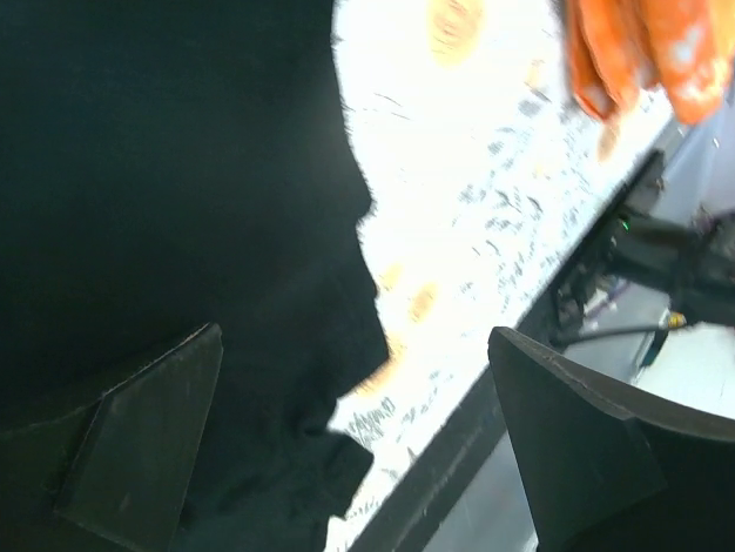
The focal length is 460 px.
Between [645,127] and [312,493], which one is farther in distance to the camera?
[645,127]

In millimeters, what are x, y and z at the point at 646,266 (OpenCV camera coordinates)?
(237, -8, 393)

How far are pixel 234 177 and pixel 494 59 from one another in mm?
151

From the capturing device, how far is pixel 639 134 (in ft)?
1.311

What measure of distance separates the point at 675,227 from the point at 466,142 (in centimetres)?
26.3

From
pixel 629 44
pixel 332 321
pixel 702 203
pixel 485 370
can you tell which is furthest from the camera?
pixel 702 203

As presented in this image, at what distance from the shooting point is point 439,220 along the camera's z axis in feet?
0.794

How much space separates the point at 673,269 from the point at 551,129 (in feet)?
0.597

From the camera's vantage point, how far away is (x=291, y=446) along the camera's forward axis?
21.2cm

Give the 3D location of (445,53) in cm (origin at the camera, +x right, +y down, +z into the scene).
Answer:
(3.4, -9.7, 20.2)

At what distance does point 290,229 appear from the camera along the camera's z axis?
0.559ft

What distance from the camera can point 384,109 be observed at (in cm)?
18.8

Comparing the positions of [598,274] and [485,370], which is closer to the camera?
[485,370]

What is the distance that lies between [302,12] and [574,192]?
27.0cm

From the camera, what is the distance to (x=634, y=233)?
1.319 feet

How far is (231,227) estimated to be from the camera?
6.03 inches

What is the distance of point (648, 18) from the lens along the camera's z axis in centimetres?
24.4
